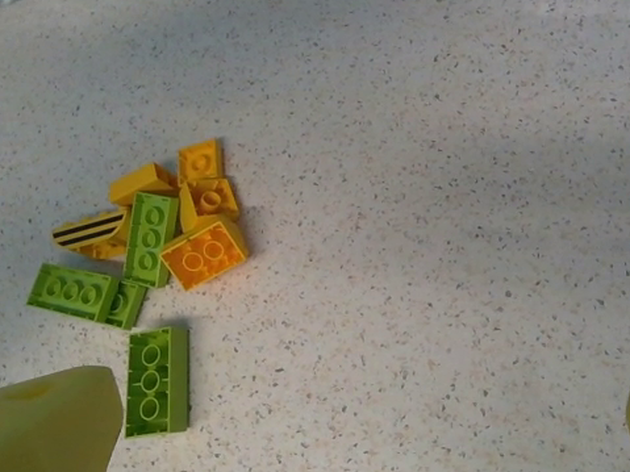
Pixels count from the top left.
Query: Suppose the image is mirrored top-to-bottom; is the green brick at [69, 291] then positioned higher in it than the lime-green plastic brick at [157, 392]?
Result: No
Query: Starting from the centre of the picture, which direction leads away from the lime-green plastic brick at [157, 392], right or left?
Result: Right
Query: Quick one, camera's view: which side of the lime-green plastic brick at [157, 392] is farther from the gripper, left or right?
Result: Left
